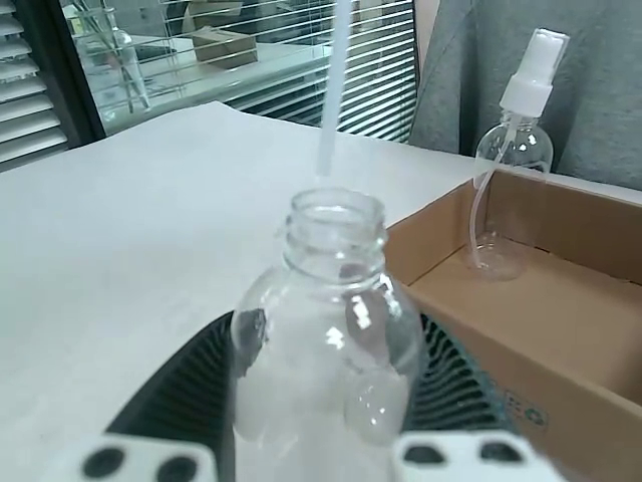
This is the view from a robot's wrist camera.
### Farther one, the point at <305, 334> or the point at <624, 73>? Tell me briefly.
Looks like the point at <624, 73>.

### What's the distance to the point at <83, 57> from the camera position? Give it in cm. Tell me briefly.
The depth is 64.4 cm.

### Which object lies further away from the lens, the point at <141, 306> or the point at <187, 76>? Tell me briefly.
It's the point at <187, 76>.

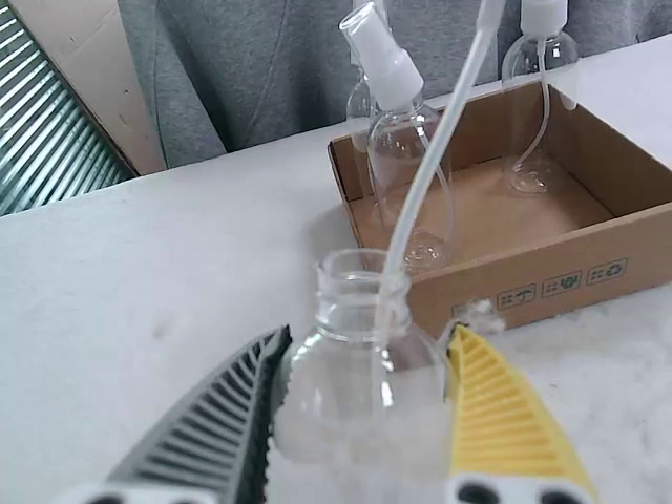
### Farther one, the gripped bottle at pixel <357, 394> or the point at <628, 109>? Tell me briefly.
Looks like the point at <628, 109>.

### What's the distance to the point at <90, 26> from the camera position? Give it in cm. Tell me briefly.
The depth is 85.5 cm.

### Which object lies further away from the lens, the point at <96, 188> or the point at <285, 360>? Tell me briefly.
It's the point at <96, 188>.

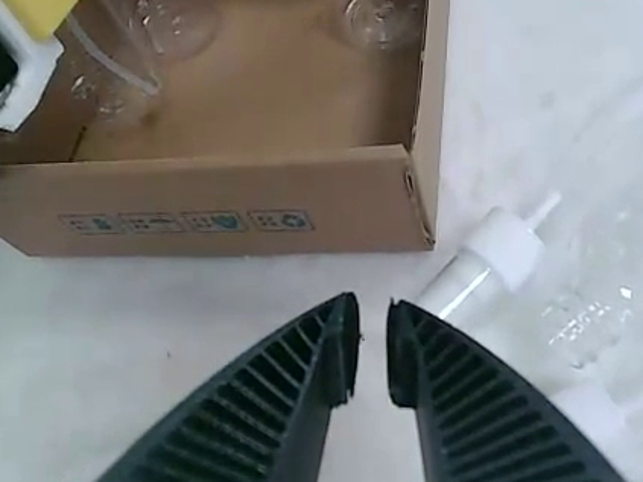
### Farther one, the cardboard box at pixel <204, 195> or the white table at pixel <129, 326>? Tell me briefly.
Looks like the white table.

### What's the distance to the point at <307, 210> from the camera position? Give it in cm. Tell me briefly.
The depth is 20.4 cm.

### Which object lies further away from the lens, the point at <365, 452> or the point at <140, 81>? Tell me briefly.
It's the point at <140, 81>.

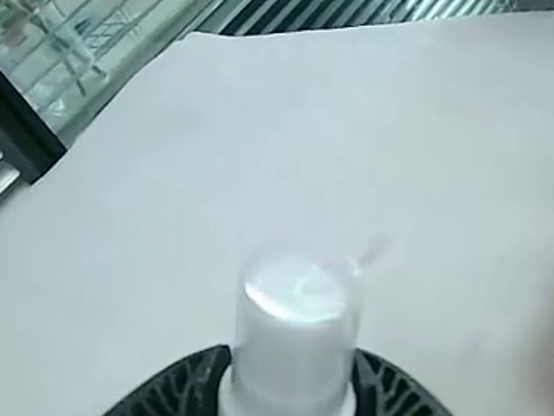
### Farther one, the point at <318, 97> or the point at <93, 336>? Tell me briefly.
Looks like the point at <318, 97>.

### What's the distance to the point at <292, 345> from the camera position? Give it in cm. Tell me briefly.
The depth is 11.3 cm.

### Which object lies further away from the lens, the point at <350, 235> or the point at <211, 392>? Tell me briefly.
It's the point at <350, 235>.

